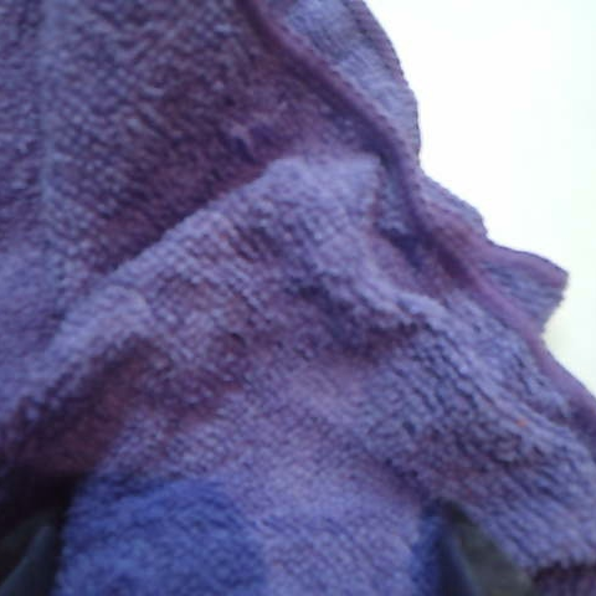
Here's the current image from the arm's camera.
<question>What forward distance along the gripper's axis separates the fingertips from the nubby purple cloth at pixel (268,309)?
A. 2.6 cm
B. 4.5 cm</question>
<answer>A.</answer>
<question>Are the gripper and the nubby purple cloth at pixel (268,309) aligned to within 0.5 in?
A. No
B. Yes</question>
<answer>A.</answer>
